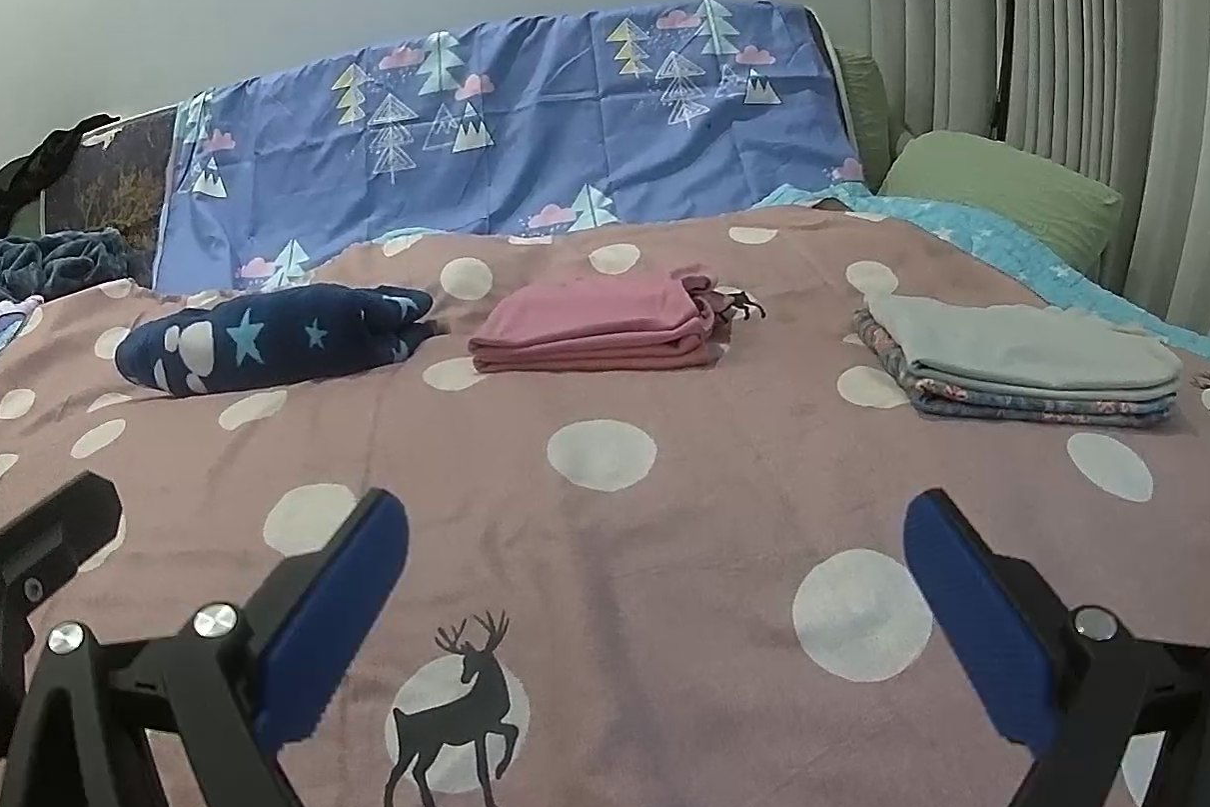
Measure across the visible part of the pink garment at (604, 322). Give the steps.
Real size ≈ 20.9 cm
Edge pixels: (482, 326), (719, 319)
Size in the image = √((719 − 482)² + (326 − 319)²) = 237 px
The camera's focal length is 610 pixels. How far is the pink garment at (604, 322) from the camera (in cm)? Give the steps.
Distance = focal length × real size / size in the image = 610 × 20.9 / 237 = 53.8 cm
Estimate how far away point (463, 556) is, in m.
0.305
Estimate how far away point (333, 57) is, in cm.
108.8
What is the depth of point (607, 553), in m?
0.303
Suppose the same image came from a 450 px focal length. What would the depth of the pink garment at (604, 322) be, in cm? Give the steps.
Distance = focal length × real size / size in the image = 450 × 20.9 / 237 = 39.7 cm
